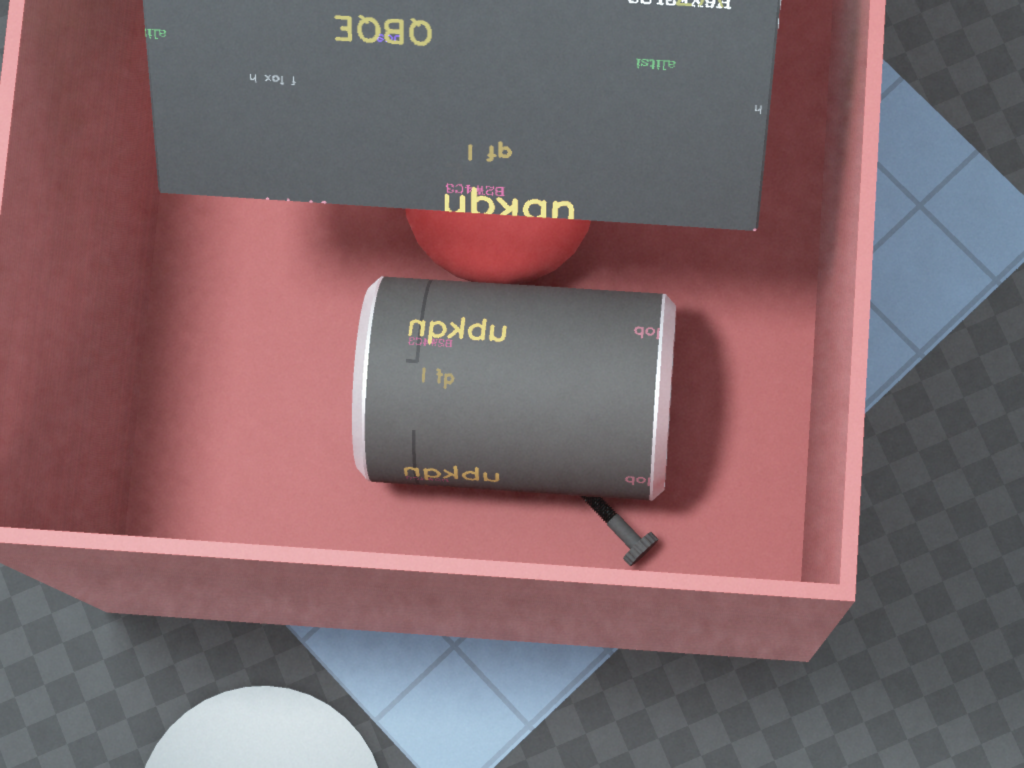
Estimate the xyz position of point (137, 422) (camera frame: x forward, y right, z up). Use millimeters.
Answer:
(968, -141, -14)

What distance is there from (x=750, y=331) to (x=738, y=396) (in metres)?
0.025

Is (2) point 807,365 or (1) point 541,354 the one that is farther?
(2) point 807,365

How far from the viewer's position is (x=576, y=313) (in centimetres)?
89.8

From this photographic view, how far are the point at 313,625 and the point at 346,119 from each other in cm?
23.9

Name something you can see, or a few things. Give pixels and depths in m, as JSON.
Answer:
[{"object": "bolt", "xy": [622, 530], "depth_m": 0.940}]

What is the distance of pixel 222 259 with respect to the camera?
97.8 centimetres

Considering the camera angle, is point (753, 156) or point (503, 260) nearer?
point (753, 156)

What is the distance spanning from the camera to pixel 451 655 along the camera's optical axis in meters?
0.948

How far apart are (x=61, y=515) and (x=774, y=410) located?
0.268 meters

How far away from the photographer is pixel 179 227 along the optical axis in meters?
0.981

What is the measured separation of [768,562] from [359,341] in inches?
6.87

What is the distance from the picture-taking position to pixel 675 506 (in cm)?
95.1

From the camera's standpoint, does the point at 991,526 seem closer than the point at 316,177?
No

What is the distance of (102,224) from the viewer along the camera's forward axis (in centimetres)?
89.2

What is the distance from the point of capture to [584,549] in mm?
950

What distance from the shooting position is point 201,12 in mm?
758

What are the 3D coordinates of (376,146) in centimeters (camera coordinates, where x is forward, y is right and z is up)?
(78.3, -4.1, 7.2)
